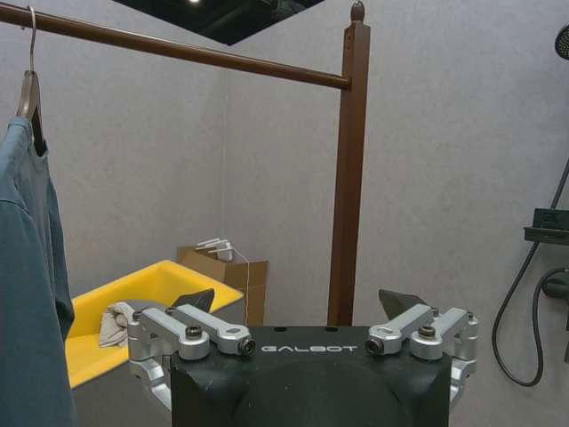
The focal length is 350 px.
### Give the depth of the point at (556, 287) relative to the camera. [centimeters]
101 cm.

